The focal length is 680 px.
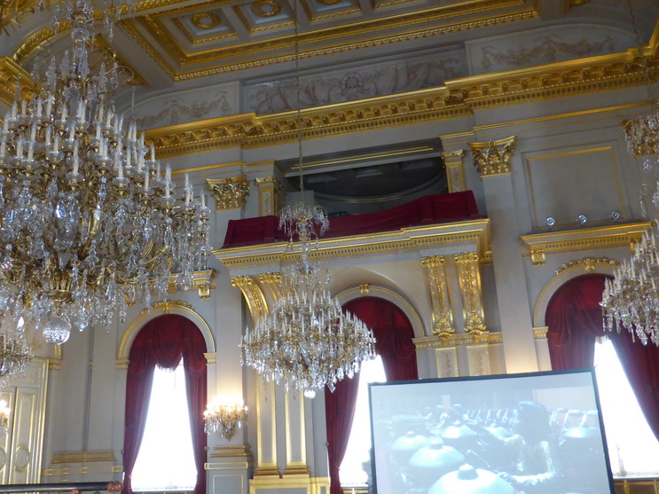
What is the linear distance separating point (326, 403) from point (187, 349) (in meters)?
2.59

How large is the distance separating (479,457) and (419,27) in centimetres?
738

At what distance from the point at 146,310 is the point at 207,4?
520cm

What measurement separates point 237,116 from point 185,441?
5.56 m

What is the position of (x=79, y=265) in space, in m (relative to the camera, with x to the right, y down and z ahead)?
(-1.82, 0.13, 4.89)

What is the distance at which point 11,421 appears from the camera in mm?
10445

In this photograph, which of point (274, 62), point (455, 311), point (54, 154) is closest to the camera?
point (54, 154)

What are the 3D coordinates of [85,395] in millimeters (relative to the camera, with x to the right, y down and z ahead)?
(-4195, 2558, 11679)

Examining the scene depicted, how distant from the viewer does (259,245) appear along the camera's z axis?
33.7ft

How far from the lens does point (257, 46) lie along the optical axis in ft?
39.2

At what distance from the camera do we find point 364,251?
10449mm

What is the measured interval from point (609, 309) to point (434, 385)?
212 centimetres

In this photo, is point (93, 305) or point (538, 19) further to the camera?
point (538, 19)

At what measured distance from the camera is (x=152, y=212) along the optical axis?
16.9 ft

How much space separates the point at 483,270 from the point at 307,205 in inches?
131

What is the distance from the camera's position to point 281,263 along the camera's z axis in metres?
10.4

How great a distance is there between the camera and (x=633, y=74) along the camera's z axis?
10698 mm

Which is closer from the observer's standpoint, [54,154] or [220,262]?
[54,154]

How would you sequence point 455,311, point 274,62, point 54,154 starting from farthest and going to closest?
point 274,62 → point 455,311 → point 54,154

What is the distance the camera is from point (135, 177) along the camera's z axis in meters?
4.97

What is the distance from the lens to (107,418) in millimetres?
11554

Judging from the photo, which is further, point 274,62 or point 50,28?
point 274,62

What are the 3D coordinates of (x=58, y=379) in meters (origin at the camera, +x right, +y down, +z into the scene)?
(-4.65, 2.27, 11.66)
